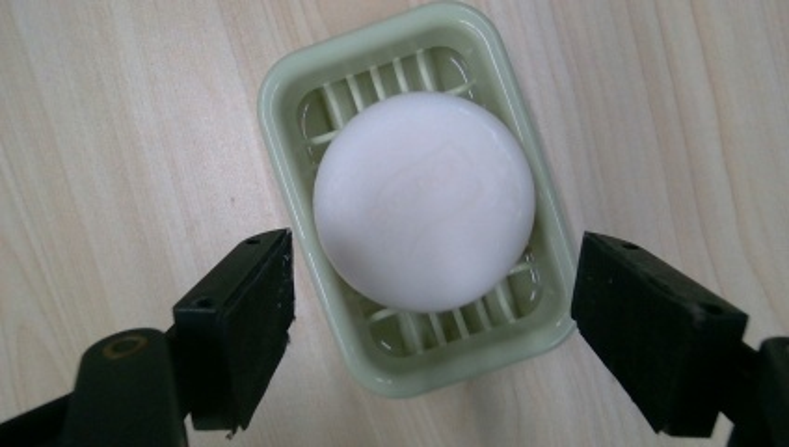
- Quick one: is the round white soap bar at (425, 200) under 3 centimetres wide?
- No
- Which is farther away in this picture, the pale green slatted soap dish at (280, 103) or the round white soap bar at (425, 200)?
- The pale green slatted soap dish
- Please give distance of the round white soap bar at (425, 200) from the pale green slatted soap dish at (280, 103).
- About 6.1 centimetres
